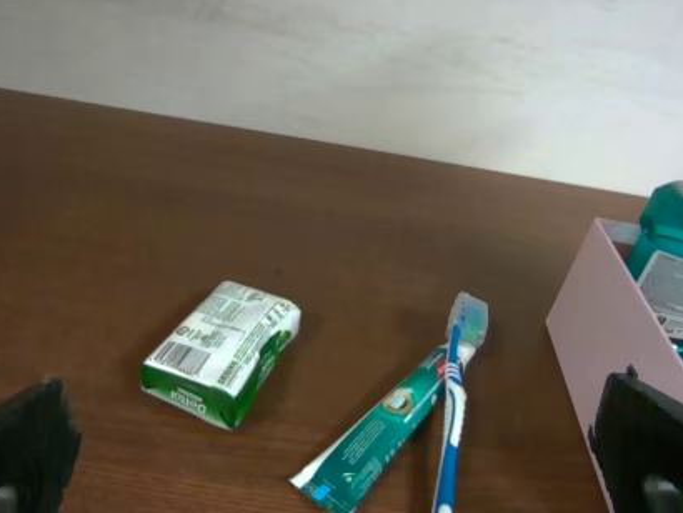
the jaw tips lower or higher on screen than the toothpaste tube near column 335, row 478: higher
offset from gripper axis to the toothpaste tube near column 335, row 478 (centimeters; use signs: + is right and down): [-0.1, 15.4]
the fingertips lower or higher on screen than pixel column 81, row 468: higher
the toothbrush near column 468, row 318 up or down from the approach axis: down
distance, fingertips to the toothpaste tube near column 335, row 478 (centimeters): 18.6
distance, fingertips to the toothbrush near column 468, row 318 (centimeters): 26.2
